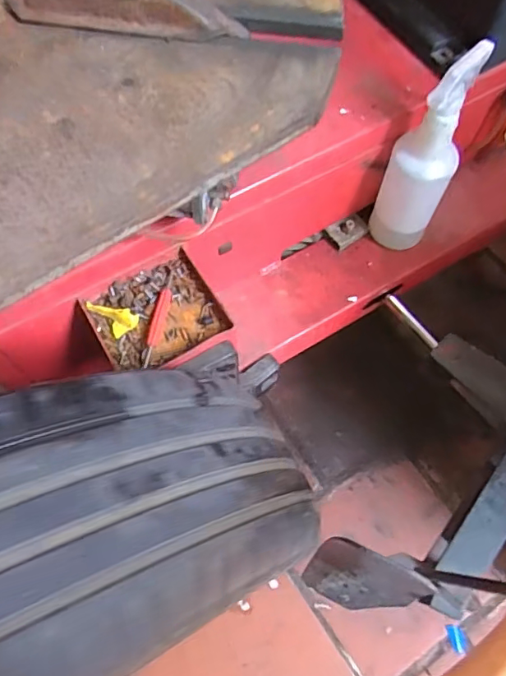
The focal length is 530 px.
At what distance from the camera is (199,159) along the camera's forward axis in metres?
0.423

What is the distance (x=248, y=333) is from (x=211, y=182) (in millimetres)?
355

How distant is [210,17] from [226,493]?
0.418m

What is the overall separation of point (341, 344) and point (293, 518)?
2.006 feet

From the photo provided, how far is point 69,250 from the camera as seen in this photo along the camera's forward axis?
383 millimetres

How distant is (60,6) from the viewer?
1.563ft

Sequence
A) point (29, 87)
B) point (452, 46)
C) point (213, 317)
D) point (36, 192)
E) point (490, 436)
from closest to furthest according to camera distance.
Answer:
point (36, 192) → point (29, 87) → point (213, 317) → point (452, 46) → point (490, 436)

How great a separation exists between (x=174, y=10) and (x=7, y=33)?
0.153 m

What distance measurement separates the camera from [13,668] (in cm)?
30.0

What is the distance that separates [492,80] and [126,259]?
57.2 centimetres

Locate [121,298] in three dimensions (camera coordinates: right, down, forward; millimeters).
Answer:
(-156, -47, 624)

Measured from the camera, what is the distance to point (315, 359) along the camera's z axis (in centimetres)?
105.7

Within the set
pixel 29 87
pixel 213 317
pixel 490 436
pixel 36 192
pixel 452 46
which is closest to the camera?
pixel 36 192

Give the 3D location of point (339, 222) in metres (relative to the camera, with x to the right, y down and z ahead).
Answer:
(0.137, -0.182, 0.835)

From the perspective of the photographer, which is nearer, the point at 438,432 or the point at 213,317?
the point at 213,317

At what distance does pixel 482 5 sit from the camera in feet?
2.213

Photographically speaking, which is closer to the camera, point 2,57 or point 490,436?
point 2,57

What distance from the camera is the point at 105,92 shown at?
44.9 centimetres

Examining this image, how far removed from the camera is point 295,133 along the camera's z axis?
0.440 meters

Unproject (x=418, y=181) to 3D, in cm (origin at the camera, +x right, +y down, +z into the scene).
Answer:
(22.0, -20.7, 70.4)

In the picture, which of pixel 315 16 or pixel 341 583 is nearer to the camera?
pixel 315 16

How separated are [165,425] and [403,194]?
1.645 feet

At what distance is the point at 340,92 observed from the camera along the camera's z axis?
0.699 m
